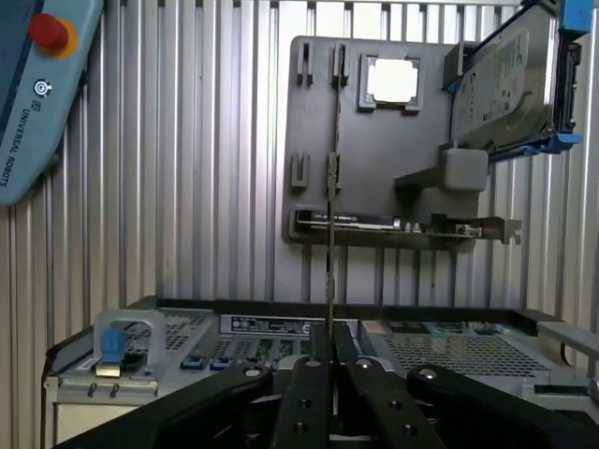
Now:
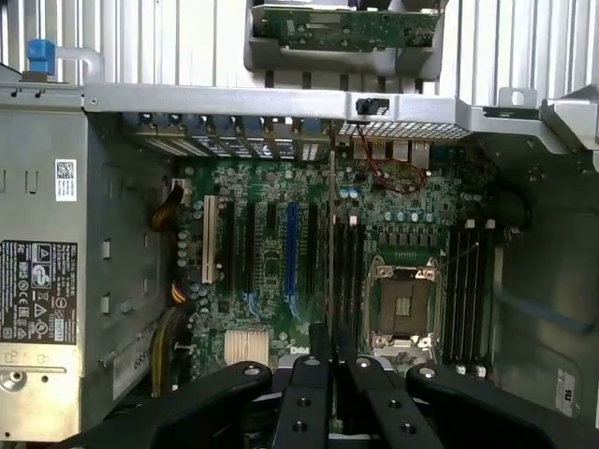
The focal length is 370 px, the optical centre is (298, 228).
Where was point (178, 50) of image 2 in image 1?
[217, 226]
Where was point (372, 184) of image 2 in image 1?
hidden
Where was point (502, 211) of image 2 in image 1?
hidden
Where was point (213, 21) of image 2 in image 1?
[252, 197]
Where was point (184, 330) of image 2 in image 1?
out of view
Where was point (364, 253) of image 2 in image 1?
hidden
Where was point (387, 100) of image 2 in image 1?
hidden
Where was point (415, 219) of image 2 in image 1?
hidden
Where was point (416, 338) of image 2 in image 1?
out of view
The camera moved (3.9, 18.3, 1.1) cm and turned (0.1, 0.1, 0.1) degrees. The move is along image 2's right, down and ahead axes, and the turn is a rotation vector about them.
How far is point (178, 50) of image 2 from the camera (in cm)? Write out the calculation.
In image 1: (217, 226)
Lens distortion: small
With the camera's turn undone = (217, 226) rotated by (-0.1, -0.1, -0.1) degrees = (216, 227)
Shift in y = 227 - 50 = 177 px
Pixels from centre = 227 - 228 = -1 px
Depth = (focal length · move down - pixels from centre · move ahead) / shift = (370 · 18.3 - (-1) · 1.1) / 177 = (6771 - (-1.1)) / 177 = 6772.1 / 177 = 38.3 cm
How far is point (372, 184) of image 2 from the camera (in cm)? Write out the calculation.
In image 1: hidden, so can't triangulate
Depth ≈ 36.8 cm
